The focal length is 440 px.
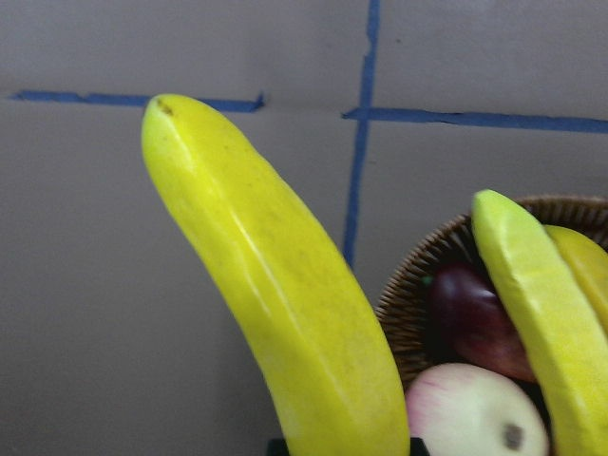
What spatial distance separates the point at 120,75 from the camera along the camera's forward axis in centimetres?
40.2

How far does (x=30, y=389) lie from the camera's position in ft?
1.38

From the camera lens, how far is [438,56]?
0.34 metres

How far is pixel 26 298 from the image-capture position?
1.391 feet

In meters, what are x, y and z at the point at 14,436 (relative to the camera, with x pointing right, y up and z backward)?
(-0.283, -0.205, -0.425)

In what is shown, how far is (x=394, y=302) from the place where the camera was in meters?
0.30

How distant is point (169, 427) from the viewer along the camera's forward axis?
0.39 metres

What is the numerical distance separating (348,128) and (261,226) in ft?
0.79

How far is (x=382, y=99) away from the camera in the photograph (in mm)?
345

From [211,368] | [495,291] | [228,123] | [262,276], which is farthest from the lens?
[211,368]

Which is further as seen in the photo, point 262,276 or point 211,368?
point 211,368

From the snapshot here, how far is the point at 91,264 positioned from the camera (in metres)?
0.41

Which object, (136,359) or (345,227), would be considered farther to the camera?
(136,359)

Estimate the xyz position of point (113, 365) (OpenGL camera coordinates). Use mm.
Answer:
(-174, -126, -400)

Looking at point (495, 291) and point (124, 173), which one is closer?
point (495, 291)

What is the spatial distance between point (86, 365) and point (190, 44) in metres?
0.31

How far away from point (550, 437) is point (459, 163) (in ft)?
0.61

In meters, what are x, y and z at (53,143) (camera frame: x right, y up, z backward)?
(-0.240, 0.079, -0.418)

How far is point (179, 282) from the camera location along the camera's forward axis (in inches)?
15.16

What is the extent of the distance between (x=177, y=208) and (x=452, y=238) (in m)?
0.21

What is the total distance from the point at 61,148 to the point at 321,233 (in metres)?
0.37

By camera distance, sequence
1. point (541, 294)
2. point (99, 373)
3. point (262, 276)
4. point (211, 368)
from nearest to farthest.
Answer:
1. point (262, 276)
2. point (541, 294)
3. point (211, 368)
4. point (99, 373)

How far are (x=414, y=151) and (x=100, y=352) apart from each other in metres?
0.33
